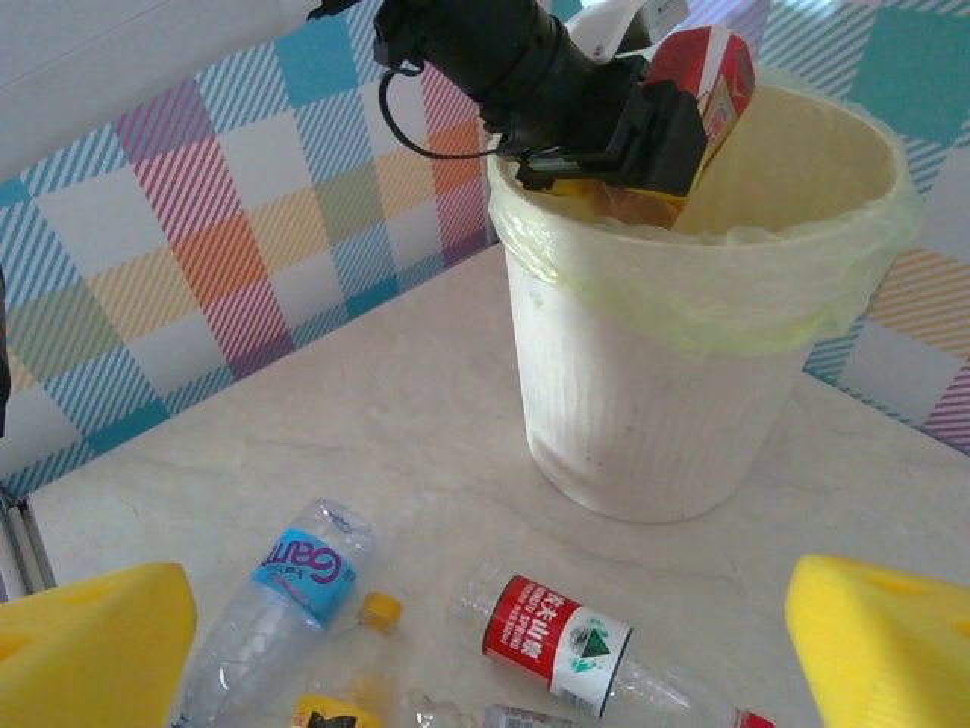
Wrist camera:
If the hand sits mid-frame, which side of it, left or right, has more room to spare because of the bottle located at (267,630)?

Right.

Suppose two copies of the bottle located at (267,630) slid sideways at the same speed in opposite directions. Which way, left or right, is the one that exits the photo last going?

Right.

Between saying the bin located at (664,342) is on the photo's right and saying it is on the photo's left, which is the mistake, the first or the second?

The second.

